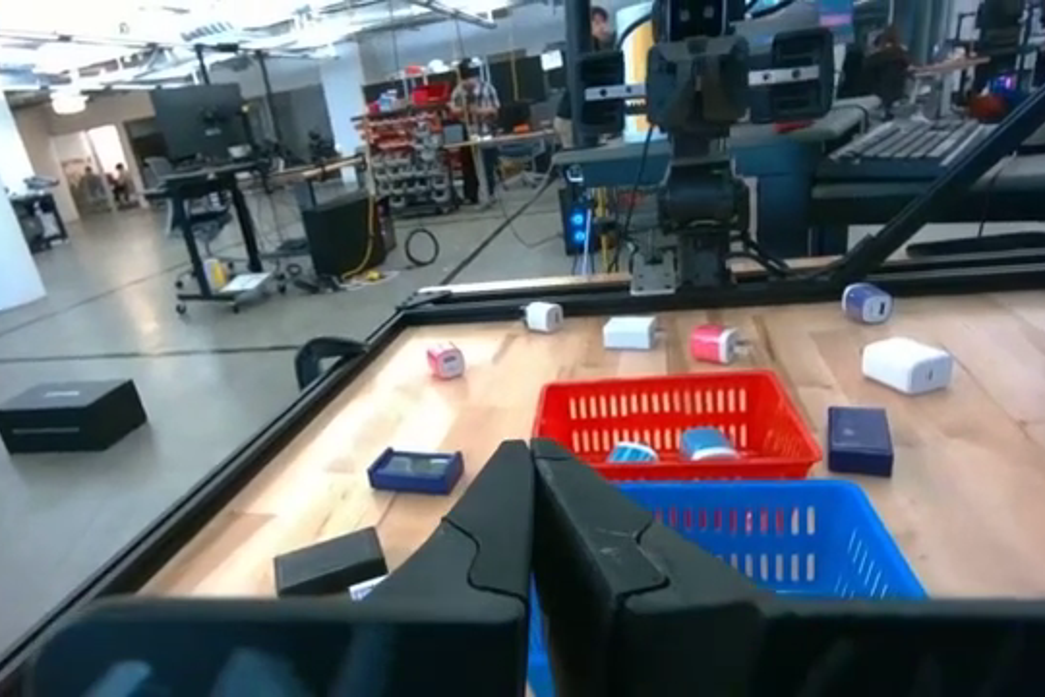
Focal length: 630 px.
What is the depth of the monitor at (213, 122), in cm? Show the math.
Real size ≈ 48.8 cm
Opposite edges: (159, 129), (245, 119)
Size in the image = √((245 - 159)² + (129 - 119)²) = 87 px
Depth = focal length × real size / size in the image = 630 × 48.8 / 87 = 353.4 cm
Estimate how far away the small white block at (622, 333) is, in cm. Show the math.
Real size ≈ 4.7 cm
Opposite edges: (604, 333), (653, 333)
Size in the image = 653 - 604 = 49 px
Depth = focal length × real size / size in the image = 630 × 4.7 / 49 = 60.4 cm
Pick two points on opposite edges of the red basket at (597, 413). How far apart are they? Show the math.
Real size ≈ 15.9 cm
Opposite edges: (534, 427), (805, 424)
Size in the image = √((805 - 534)² + (427 - 424)²) = 271 px
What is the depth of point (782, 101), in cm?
47.0
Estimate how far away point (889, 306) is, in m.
0.593
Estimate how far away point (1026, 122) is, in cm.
58.1
